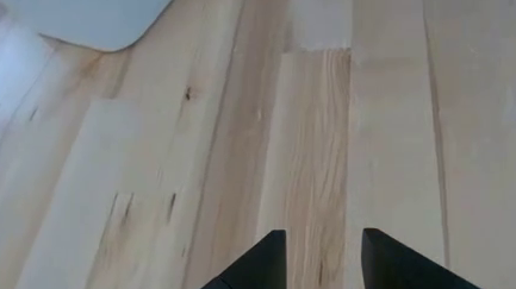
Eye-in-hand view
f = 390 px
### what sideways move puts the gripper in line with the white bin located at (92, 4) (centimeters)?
14.1 left

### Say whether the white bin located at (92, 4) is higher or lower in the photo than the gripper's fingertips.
higher

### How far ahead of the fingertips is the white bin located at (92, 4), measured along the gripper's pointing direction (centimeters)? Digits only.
17.7

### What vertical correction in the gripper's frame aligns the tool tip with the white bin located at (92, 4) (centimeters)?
7.8 up

